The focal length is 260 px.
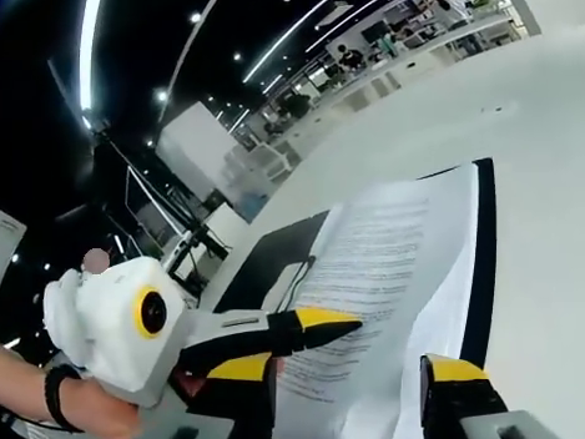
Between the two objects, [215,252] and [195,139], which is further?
[195,139]

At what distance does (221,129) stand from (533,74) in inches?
199.86

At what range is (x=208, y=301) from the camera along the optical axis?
1.852 feet

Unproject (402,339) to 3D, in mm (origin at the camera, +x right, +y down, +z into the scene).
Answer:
(68, 77, 144)

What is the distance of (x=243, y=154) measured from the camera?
12.577ft

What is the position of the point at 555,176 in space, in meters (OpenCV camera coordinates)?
(0.213, -0.045, 0.134)

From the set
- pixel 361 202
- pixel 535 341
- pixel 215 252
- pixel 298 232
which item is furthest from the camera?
pixel 215 252

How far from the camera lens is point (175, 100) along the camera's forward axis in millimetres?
4152

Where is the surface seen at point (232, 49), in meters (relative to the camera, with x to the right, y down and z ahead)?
(-1.213, -3.054, 3.959)

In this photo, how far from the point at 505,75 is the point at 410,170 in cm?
34.0

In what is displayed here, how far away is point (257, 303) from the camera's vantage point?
0.37 meters

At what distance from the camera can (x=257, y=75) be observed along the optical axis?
481.7 cm

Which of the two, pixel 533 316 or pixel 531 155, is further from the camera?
pixel 531 155

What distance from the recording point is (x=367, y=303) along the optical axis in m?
0.20

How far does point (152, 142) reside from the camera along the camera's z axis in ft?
14.54

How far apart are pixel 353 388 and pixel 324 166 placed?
0.60 m

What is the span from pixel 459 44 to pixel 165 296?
15.227 feet

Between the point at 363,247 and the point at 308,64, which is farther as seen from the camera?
the point at 308,64

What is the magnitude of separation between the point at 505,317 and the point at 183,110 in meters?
5.45

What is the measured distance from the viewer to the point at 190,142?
433.2 cm

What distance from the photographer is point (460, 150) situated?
272 millimetres

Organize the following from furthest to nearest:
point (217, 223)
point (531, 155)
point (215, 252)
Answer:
point (217, 223) > point (215, 252) > point (531, 155)

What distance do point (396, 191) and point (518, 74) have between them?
386 mm
